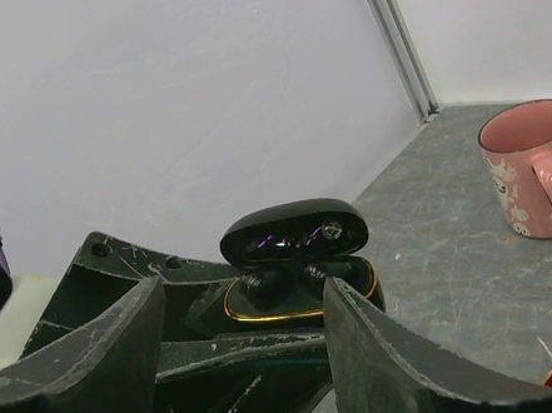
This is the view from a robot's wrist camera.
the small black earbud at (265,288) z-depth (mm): 165
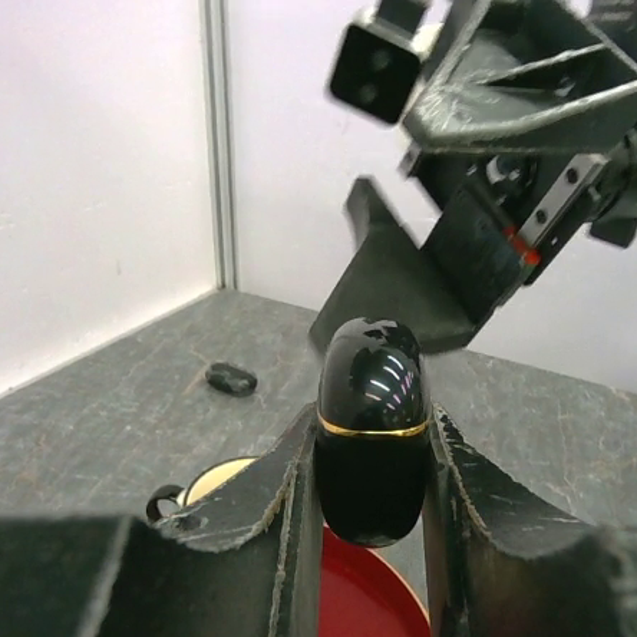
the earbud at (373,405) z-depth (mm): 104
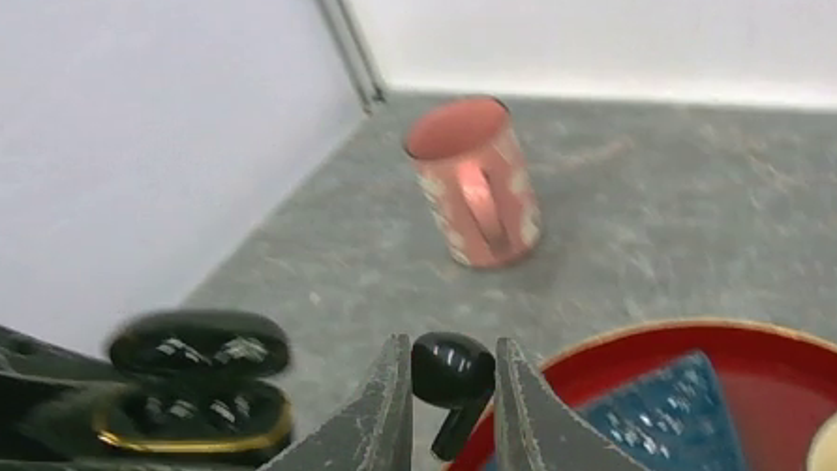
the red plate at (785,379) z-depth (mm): 449
